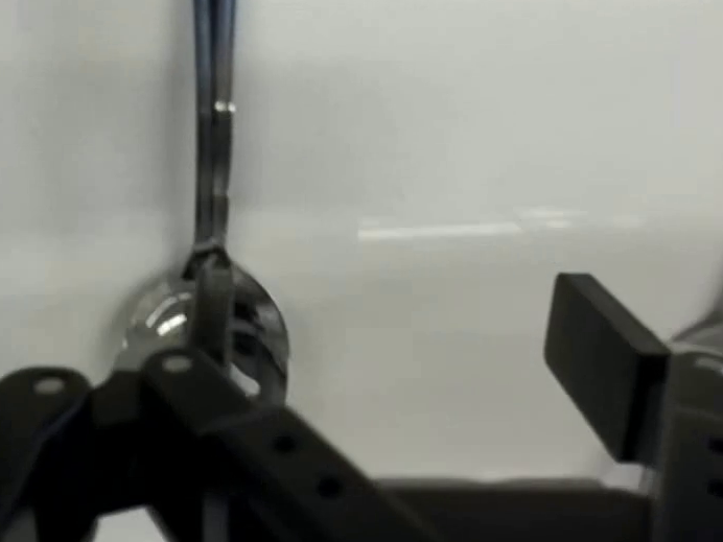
- How far from the camera would you say the spot at pixel [507, 512] is?
[A] 19.9 cm
[B] 41.4 cm
[C] 86.1 cm
[D] 9.6 cm
- D
- Find out if the spot at pixel [313, 38] is farther than 30 cm from the camera
[A] No
[B] Yes
- A
- Is the spot at pixel [156, 104] nearer to the point the photo was taken from than the spot at pixel [477, 292]?
[A] No
[B] Yes
- B
- In terms of depth, which comes first from the camera: the spot at pixel [334, 105] or the spot at pixel [412, 312]?
[A] the spot at pixel [334, 105]
[B] the spot at pixel [412, 312]
- A
